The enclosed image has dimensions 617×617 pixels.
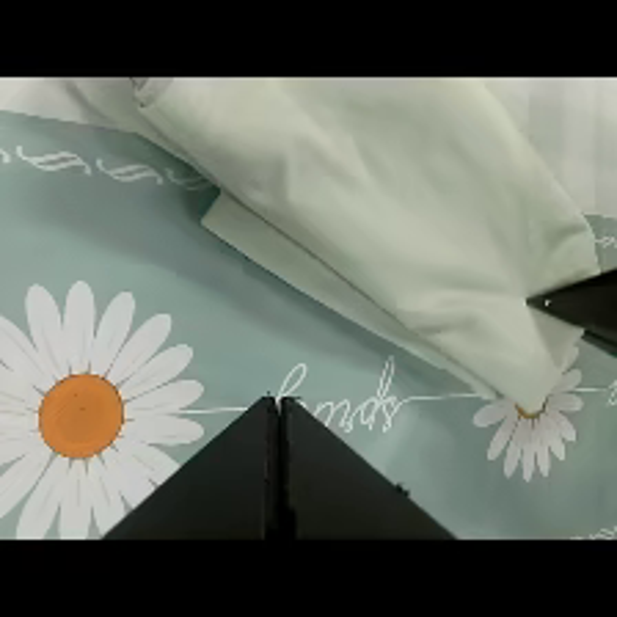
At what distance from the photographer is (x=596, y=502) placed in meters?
0.512

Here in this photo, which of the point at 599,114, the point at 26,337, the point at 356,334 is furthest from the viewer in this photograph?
the point at 599,114

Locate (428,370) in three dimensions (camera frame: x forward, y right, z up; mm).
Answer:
(417, 89, -32)

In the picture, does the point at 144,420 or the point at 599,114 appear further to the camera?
the point at 599,114

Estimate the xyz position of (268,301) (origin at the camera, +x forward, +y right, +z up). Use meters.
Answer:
(0.353, -0.010, 0.009)

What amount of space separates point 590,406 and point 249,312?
1.015ft

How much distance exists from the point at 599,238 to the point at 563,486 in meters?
0.192

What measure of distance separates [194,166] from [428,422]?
0.214m

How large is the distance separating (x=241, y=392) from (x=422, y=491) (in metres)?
0.147

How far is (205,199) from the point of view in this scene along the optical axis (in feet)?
1.100

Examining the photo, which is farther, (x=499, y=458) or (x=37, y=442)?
(x=499, y=458)

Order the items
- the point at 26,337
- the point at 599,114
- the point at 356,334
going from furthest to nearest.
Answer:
the point at 599,114 > the point at 356,334 > the point at 26,337

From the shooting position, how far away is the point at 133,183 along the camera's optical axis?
31.5 centimetres

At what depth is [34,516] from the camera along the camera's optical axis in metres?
0.286

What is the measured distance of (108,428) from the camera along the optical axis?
0.304 m

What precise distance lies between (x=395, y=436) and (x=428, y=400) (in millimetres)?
34

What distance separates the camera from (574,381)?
1.632 feet

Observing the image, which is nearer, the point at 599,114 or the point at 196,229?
the point at 196,229

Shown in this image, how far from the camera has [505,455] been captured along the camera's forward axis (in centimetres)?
45.5

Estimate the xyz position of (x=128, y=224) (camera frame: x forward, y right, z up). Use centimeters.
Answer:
(31.3, -7.5, 4.5)

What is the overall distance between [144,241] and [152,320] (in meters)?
0.038

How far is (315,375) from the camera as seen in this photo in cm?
36.9

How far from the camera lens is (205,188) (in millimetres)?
336
